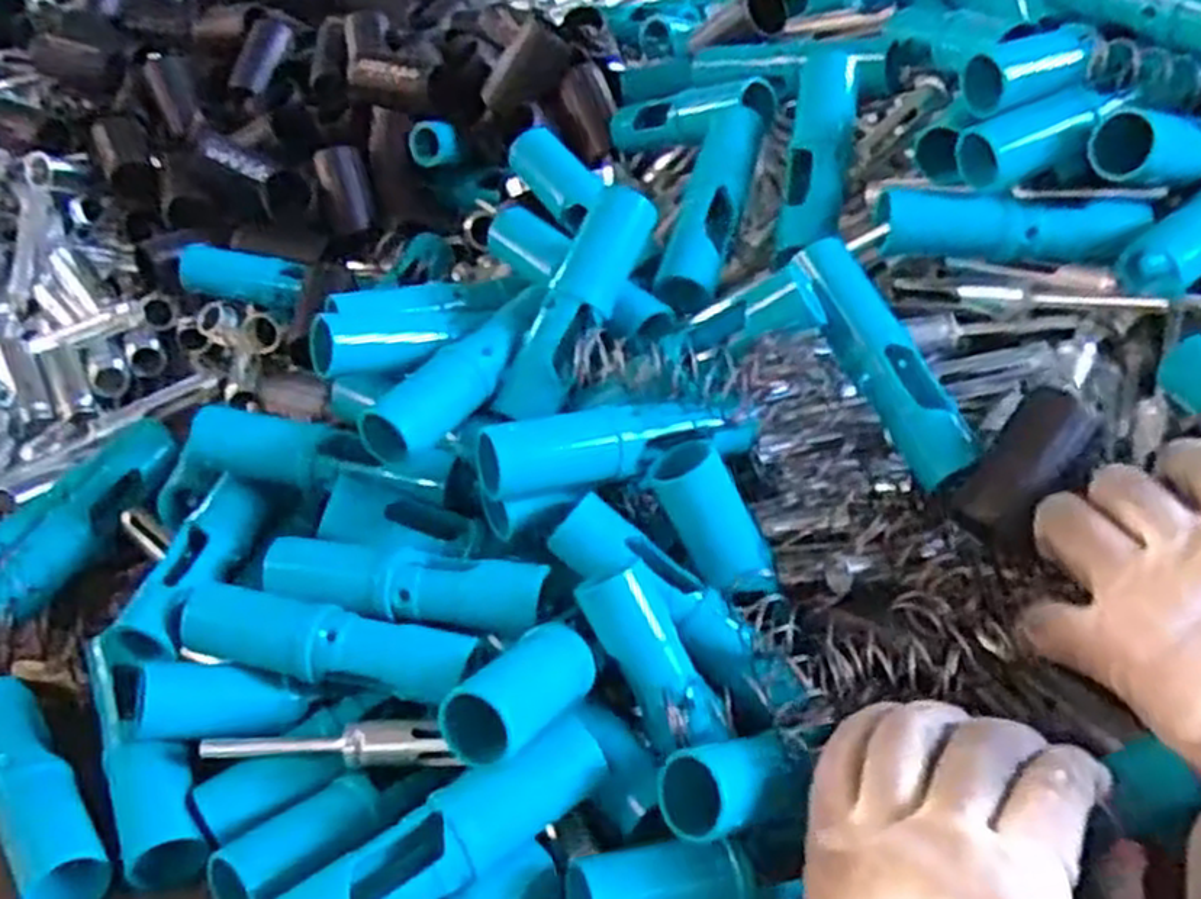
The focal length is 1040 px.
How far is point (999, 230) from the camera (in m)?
0.451
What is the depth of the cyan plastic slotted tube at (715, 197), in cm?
52.5
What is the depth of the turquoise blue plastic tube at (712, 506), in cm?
42.0
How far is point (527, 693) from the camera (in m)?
0.354
